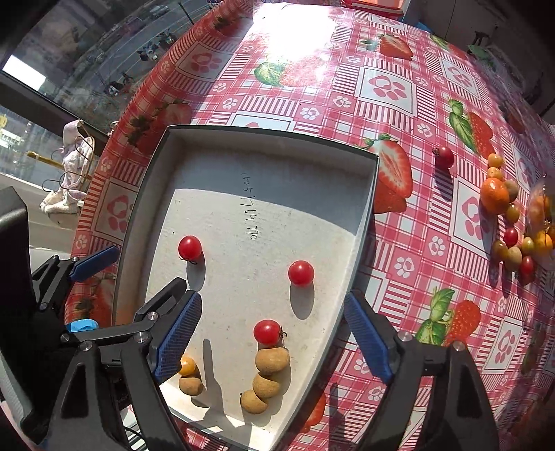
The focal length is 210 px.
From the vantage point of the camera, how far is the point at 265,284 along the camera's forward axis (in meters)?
0.179

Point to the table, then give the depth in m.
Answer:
[399,87], 0.178 m

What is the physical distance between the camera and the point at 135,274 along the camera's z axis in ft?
0.668

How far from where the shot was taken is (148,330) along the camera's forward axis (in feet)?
0.242

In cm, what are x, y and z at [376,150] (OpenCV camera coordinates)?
(10.0, -8.4, 17.6)

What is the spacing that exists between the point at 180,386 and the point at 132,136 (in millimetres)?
289

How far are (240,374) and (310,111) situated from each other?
275mm

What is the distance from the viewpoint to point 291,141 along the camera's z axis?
16.5cm

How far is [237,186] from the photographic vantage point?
195 millimetres

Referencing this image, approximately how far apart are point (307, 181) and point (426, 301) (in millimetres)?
156

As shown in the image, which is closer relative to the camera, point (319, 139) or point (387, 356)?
point (387, 356)

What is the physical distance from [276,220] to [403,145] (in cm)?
15.2

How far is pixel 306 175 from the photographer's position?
183 mm

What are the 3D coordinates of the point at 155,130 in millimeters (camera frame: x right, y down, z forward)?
(-149, -134, 217)

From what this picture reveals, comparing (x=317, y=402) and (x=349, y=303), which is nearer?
(x=349, y=303)

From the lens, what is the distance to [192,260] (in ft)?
0.612

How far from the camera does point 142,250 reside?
0.208 metres

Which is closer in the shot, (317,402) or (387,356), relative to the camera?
(387,356)
